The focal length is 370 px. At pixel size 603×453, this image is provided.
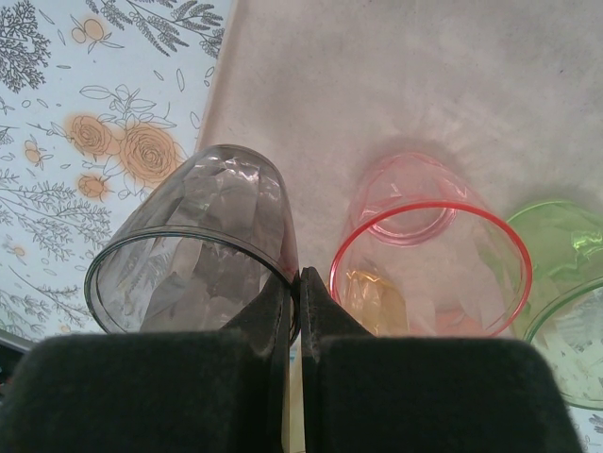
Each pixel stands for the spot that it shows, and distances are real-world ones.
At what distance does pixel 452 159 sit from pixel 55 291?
13.50 inches

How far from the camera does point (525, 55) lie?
0.19 metres

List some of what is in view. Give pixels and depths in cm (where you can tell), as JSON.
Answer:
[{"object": "tray", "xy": [424, 85], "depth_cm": 20.2}, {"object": "smoky grey glass", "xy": [192, 236]}, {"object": "green glass", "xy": [565, 283]}, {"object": "pink glass", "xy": [428, 250]}]

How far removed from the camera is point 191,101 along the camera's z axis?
22.8cm

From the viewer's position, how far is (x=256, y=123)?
226mm

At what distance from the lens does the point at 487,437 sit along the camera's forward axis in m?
0.03

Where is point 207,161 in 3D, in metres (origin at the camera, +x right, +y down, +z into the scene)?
(-0.042, -0.029, 0.166)

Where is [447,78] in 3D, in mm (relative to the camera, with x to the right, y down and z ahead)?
(79, -80, 199)

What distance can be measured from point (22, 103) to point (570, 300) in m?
0.33

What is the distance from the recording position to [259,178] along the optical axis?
6.61 inches

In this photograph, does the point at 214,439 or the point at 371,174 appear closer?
the point at 214,439

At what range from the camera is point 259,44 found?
0.668ft

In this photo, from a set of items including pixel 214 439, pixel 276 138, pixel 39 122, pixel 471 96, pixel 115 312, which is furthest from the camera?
pixel 39 122

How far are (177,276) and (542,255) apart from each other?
0.17 meters

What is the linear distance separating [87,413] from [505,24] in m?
0.23

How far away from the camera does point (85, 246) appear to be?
0.30 m

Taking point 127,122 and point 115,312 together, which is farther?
point 127,122

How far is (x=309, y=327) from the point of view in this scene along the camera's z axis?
0.08 metres
